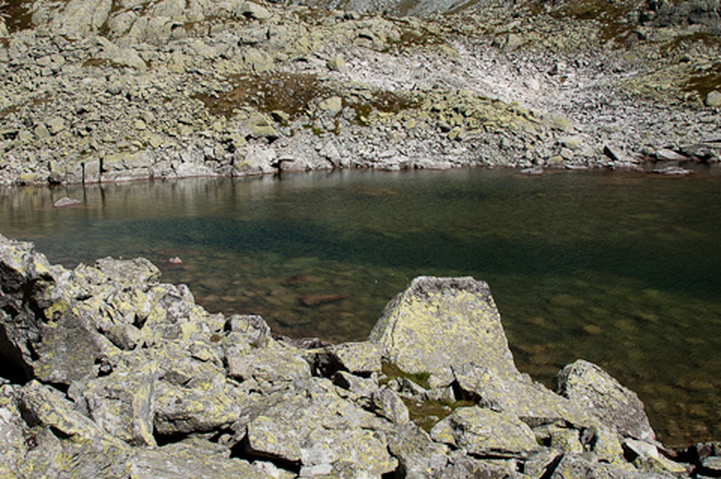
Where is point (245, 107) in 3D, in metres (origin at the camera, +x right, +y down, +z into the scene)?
(-13.02, -14.78, 69.21)

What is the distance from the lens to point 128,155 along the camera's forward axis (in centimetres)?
5954

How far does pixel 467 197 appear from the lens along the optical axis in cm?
4632

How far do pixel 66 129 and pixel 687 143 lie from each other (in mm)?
64333

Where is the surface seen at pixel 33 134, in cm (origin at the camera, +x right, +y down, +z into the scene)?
(-3356, -1078, 6182)

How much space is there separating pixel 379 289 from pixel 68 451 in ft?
59.3

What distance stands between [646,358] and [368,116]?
2214 inches

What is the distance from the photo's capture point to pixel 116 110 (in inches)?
2584

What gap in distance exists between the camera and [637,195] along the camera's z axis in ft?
150

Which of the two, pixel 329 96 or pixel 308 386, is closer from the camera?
pixel 308 386

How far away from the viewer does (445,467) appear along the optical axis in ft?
26.4

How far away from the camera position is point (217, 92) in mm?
71604

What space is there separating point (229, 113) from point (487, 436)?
63.0 m

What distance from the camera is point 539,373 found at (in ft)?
56.8

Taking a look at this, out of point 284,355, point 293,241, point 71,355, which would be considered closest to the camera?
point 71,355

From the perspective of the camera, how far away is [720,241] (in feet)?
105

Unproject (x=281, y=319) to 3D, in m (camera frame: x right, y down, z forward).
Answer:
(-2.79, 2.76, 21.45)

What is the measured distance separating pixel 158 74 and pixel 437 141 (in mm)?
34503

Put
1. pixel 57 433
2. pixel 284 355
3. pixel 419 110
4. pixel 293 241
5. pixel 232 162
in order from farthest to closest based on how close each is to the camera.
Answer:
pixel 419 110, pixel 232 162, pixel 293 241, pixel 284 355, pixel 57 433

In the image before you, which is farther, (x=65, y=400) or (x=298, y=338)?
(x=298, y=338)

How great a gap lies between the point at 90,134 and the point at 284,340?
5328 centimetres

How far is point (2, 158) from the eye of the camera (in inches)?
2318

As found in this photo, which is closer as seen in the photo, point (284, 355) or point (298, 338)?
point (284, 355)
